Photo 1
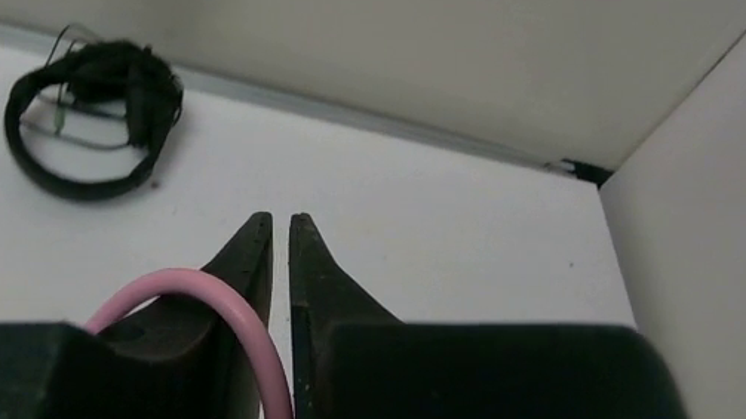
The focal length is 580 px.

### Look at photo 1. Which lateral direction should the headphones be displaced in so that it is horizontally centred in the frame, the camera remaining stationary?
right

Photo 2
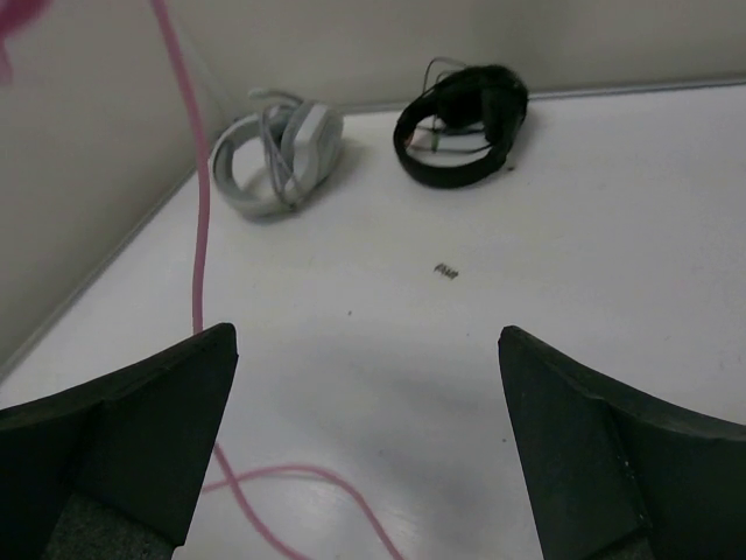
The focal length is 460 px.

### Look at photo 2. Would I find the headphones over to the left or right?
right

